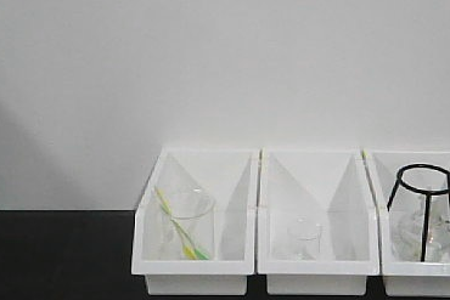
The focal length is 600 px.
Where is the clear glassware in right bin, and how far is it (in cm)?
(422, 231), 85.6 cm
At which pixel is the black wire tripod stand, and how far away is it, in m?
(398, 182), 0.929 m
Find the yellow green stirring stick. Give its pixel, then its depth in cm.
(190, 249), 86.4 cm
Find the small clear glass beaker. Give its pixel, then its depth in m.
(303, 232), 0.905 m
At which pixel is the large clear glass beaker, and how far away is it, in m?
(186, 215), 0.950 m
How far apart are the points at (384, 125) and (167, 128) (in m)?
0.335
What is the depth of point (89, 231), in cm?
93.6
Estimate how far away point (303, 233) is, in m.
0.903
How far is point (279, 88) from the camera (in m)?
0.900
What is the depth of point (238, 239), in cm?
90.8
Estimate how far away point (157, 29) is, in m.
0.859
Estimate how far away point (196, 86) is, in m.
0.897
